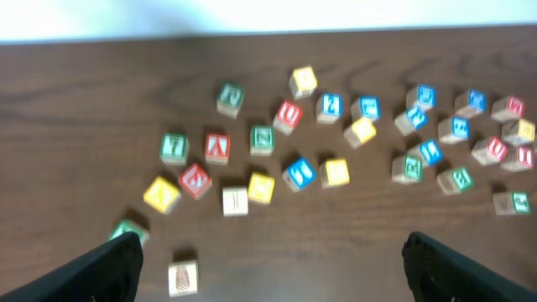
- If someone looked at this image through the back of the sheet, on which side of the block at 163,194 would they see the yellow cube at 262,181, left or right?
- Left.
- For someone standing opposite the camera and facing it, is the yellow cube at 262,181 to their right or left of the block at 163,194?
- Left.
